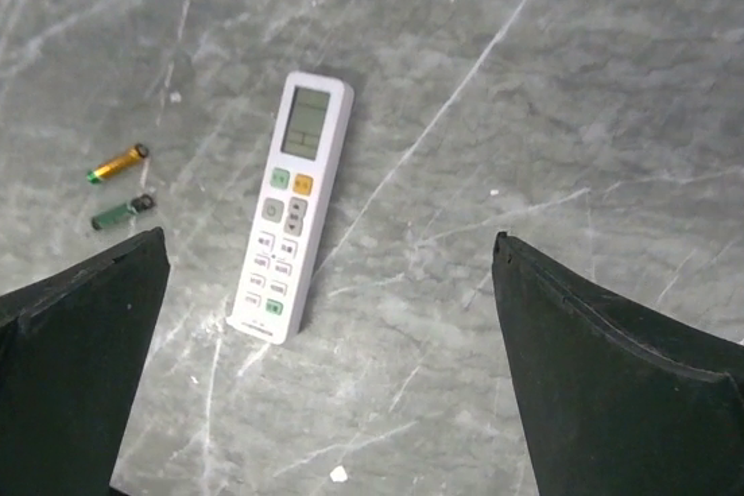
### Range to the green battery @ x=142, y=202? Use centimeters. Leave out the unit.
36.6

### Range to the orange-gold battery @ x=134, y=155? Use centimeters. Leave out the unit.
36.6

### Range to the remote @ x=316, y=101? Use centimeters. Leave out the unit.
31.8

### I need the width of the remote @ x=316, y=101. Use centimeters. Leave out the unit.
3.7

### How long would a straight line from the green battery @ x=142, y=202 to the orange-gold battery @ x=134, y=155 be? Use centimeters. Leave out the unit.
3.0

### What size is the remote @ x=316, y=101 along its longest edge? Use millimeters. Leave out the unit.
149

